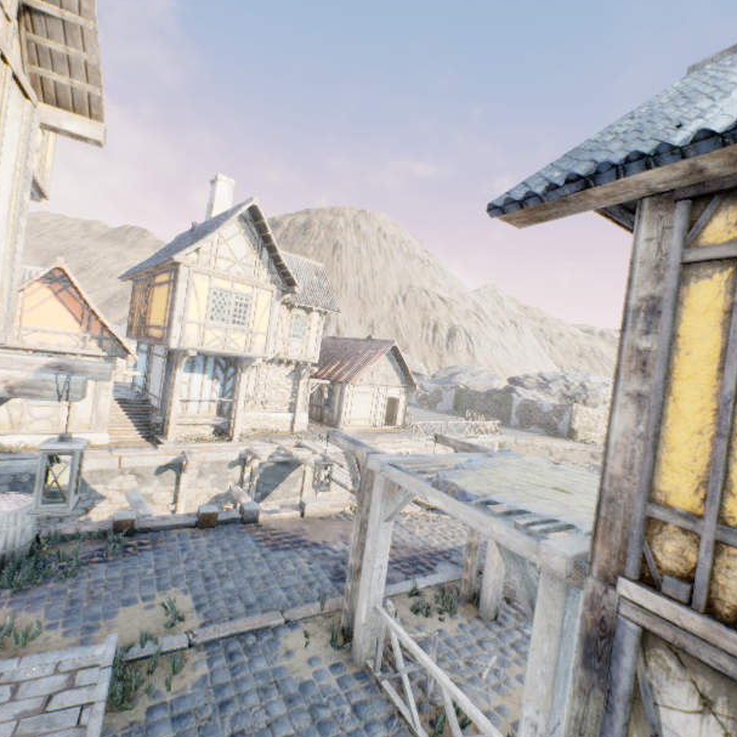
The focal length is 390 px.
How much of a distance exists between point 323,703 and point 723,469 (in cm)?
525

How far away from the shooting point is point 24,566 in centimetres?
661

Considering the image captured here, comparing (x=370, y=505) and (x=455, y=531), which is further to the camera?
(x=455, y=531)

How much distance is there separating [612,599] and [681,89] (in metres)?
5.21

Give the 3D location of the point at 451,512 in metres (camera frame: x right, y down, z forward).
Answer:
(0.94, 1.64, 4.43)

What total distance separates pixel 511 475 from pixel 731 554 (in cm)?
294

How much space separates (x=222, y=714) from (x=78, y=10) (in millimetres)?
8580

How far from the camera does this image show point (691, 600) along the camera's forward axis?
249cm

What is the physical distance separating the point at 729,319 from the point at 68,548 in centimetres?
1039

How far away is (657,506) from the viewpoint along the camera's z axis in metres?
2.67

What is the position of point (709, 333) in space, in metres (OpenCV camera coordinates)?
(2.24, -0.23, 2.55)

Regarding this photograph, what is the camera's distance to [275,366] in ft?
69.3

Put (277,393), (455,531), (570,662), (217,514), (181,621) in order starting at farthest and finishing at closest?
(277,393)
(455,531)
(217,514)
(181,621)
(570,662)

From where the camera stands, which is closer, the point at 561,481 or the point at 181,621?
the point at 561,481

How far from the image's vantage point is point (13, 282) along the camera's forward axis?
4853 mm

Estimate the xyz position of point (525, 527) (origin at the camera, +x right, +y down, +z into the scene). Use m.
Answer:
(1.52, 1.54, 3.78)

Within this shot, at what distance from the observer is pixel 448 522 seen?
11546 mm

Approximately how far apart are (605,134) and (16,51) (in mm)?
6761

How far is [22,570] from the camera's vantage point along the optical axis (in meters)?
6.58

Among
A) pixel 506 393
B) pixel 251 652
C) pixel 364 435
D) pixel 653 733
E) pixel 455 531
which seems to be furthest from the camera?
pixel 506 393

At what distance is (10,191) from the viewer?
4.43 m

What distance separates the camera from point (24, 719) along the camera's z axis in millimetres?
3570

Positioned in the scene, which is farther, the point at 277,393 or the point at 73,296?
the point at 277,393
